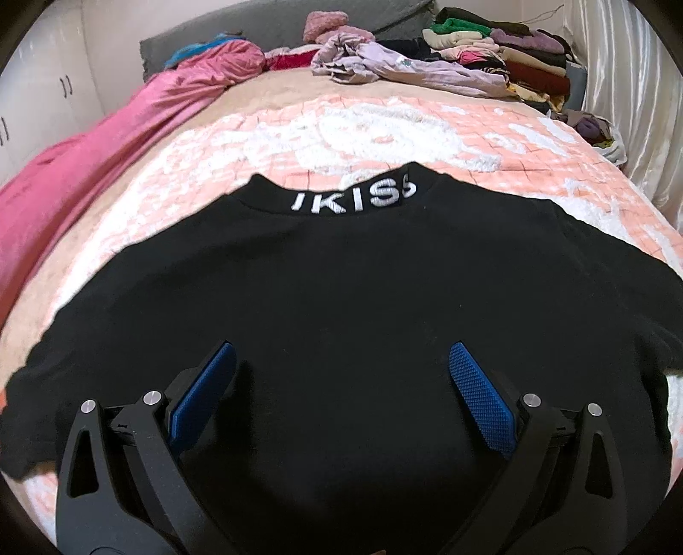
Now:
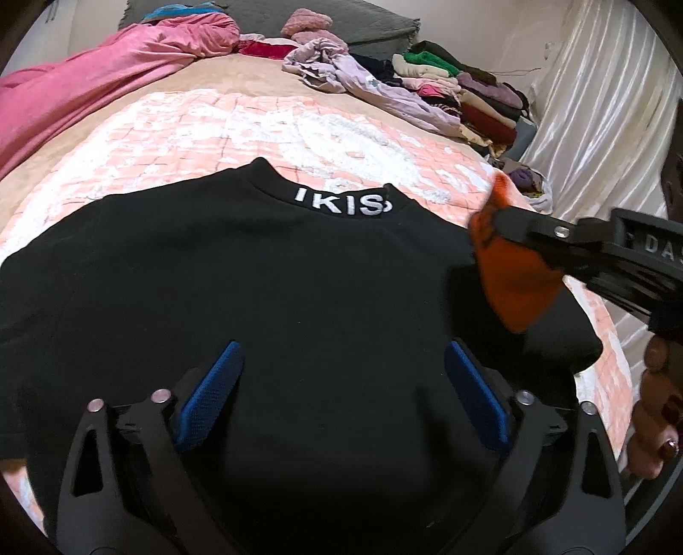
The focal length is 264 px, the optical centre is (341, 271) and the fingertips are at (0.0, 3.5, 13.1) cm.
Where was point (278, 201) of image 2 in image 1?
[271, 215]
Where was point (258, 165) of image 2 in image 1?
[253, 182]
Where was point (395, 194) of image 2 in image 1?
[419, 173]
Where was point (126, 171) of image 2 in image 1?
[152, 217]
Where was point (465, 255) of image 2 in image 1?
[517, 230]
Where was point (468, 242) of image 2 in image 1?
[523, 210]
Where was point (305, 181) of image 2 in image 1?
[317, 183]
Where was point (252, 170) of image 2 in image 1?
[246, 190]
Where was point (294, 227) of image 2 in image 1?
[286, 239]
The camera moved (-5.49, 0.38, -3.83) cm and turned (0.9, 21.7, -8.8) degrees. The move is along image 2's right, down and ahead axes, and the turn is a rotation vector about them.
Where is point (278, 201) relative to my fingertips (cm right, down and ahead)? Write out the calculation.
In image 1: (271, 215)
Lens distortion: small
Corrected for the turn = (271, 215) rotated by (-0.9, -21.7, 8.8) degrees = (158, 188)
Parallax in x = 158 - 278 = -120 px
Pixels from centre = 158 - 341 = -183 px
Depth = (focal length * move right - pixels from centre * move ahead) / parallax = (264 * (-5.49) - (-183) * (-3.83)) / (-120) = (-1449.36 - 700.89) / (-120) = -2150.25 / (-120) = 17.9 cm
Right of the camera: about -4.5 cm
Down from the camera: about -5.0 cm
Offset = (right, down, depth) - fingertips = (-4.5, -5.0, 17.9) - (0.0, 3.5, 13.1) = (-4.5, -8.5, 4.8) cm
Between the fingers? no
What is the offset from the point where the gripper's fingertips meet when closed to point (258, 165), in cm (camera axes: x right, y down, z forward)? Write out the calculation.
In image 1: (253, 182)
Lens distortion: small
Corrected for the turn = (253, 182) rotated by (-0.9, -21.7, 8.8) degrees = (140, 143)
Parallax in x = 140 - 258 = -118 px
Pixels from centre = 140 - 341 = -201 px
Depth = (focal length * move right - pixels from centre * move ahead) / parallax = (264 * (-5.49) - (-201) * (-3.83)) / (-118) = (-1449.36 - 769.83) / (-118) = -2219.19 / (-118) = 18.8 cm
Right of the camera: about -6.6 cm
Down from the camera: about -8.4 cm
Offset = (right, down, depth) - fingertips = (-6.6, -8.4, 18.8) - (0.0, 3.5, 13.1) = (-6.6, -11.9, 5.7) cm
Between the fingers? no
